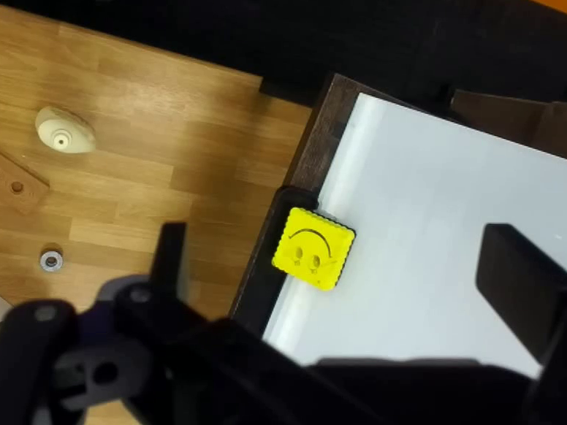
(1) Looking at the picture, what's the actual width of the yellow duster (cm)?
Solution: 5
